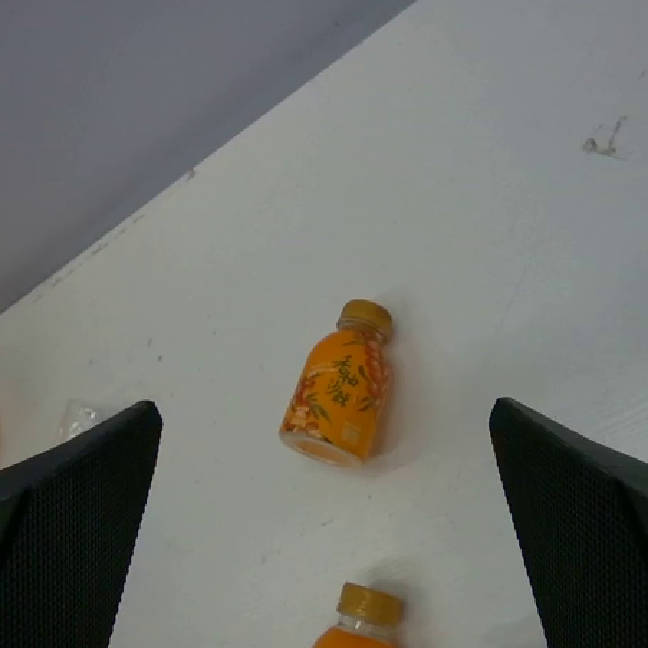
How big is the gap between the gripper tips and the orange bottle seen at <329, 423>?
224 millimetres.
